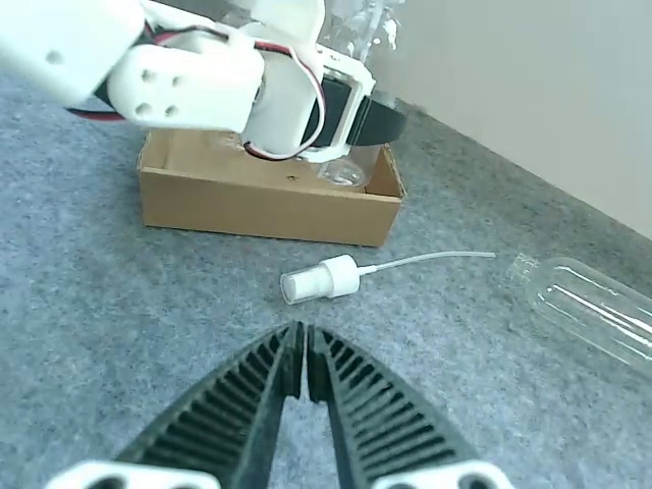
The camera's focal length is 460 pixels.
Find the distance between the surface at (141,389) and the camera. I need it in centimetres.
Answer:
20.4
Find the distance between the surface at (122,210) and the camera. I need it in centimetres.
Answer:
28.2
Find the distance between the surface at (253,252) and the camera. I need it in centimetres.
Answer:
28.1
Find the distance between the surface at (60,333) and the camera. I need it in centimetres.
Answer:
21.4
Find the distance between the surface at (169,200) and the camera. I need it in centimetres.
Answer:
26.2
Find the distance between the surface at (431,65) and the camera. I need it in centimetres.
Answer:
46.3
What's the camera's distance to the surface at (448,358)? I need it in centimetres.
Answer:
25.6
